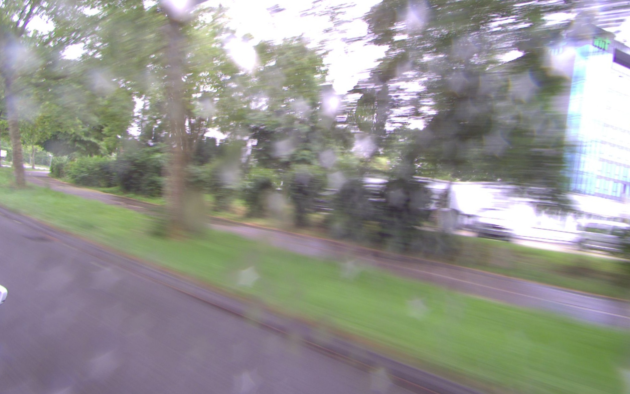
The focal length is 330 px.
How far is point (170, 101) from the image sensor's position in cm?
816

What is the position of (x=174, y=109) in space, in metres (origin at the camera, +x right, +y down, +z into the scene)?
(-3.49, -2.09, 8.22)

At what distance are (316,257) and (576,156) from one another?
29.0ft

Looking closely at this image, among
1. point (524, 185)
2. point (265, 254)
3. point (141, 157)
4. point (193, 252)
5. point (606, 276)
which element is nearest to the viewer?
point (193, 252)

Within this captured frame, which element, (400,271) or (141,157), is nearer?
(400,271)

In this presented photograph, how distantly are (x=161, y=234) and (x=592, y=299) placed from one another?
10.9 m

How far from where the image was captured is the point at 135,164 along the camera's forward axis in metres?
24.1

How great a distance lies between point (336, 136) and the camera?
14691mm

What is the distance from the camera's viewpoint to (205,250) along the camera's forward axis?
7.28m

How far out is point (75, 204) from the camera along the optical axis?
1317 cm

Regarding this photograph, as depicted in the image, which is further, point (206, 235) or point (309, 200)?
point (309, 200)

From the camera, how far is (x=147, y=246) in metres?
6.93

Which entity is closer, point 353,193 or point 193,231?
point 193,231

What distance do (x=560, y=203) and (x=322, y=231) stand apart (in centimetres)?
837

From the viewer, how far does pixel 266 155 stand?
102ft

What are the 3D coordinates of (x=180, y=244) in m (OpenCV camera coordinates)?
(-3.11, 1.05, 7.53)

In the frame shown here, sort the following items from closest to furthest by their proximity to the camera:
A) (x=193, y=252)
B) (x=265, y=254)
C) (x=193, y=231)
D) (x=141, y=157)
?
(x=193, y=252), (x=265, y=254), (x=193, y=231), (x=141, y=157)

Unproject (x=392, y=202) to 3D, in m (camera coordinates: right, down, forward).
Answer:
(2.83, 0.20, 11.97)

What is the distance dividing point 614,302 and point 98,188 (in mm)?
33465

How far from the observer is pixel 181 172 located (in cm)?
835

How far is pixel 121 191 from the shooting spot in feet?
84.0

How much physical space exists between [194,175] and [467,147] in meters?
15.1

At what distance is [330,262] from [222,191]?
11.3 m
